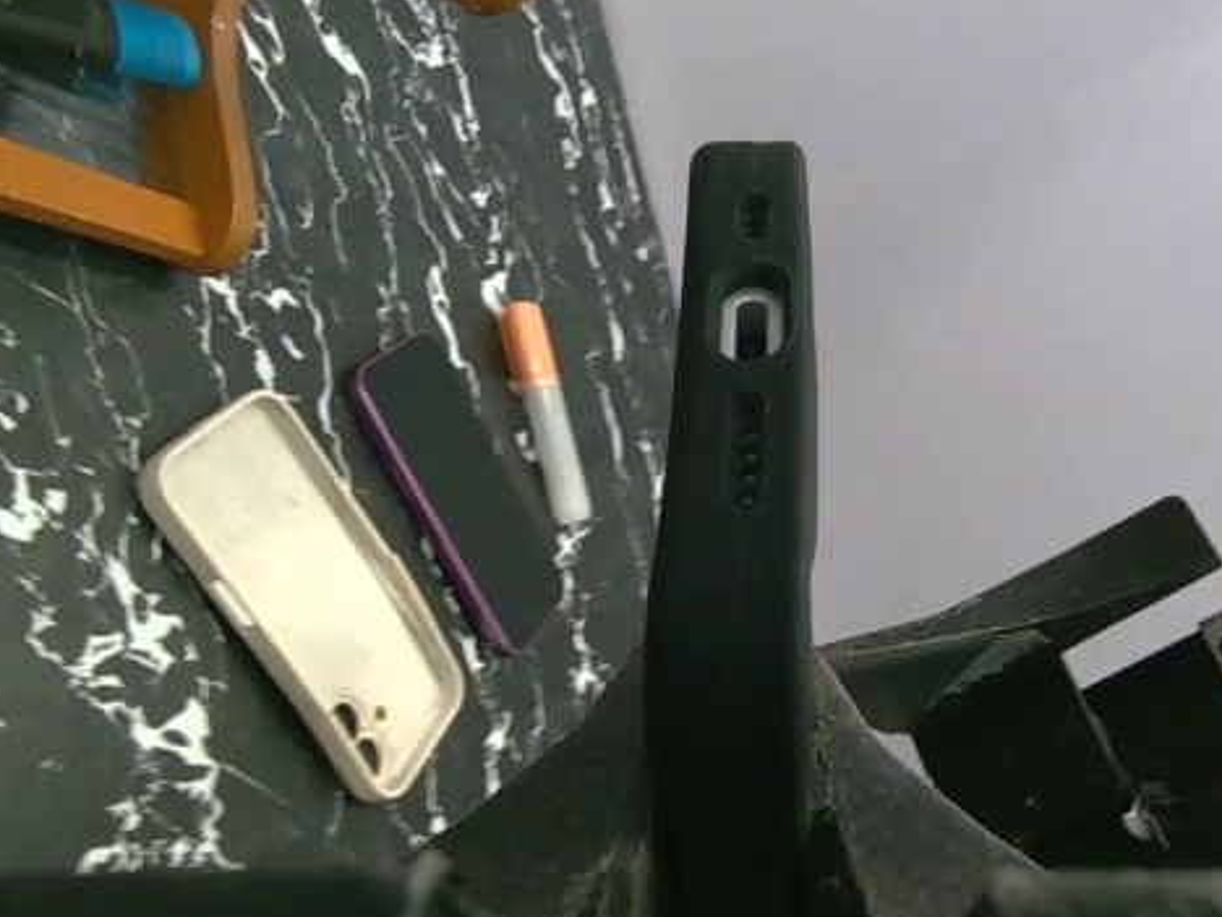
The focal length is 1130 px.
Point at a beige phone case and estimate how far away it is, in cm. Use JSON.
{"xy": [262, 518], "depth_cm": 40.7}
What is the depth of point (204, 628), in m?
0.378
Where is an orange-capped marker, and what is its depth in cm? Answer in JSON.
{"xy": [523, 327], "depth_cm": 58.4}
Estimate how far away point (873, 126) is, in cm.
80.1
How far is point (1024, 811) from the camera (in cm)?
29.6
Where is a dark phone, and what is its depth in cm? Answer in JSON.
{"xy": [416, 411], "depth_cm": 49.9}
